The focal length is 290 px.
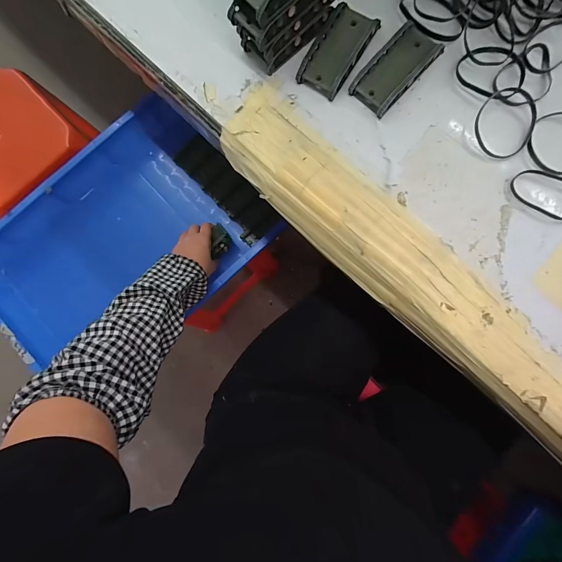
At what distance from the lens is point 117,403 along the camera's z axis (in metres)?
0.28

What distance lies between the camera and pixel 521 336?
0.26 metres

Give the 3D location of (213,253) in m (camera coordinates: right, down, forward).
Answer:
(-0.121, -0.050, 0.513)

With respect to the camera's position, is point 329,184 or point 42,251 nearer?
point 329,184

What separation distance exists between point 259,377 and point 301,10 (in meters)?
0.44

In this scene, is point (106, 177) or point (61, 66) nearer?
point (106, 177)

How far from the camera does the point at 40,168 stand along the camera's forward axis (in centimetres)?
63.8

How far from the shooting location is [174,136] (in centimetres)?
60.3

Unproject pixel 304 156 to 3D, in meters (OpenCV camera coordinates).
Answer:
(0.023, -0.121, 0.278)

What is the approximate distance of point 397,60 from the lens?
0.28 meters

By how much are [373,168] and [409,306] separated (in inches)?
5.42

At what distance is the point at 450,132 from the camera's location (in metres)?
0.28

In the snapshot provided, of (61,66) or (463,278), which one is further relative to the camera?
(61,66)

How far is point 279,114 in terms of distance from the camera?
289 millimetres

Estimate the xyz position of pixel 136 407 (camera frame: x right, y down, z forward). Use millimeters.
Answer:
(-150, 131, 297)

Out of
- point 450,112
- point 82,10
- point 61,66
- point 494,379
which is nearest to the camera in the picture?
point 494,379

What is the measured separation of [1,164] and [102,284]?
33.7 cm

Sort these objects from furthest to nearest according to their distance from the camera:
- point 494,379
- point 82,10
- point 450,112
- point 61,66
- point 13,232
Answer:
point 61,66 > point 13,232 > point 82,10 > point 450,112 > point 494,379

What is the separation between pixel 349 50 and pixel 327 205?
0.505 ft

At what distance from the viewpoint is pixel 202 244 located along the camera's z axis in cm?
49.5

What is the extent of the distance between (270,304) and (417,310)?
789 mm

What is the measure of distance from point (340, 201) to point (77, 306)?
23.73 inches

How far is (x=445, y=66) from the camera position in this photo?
0.947 feet
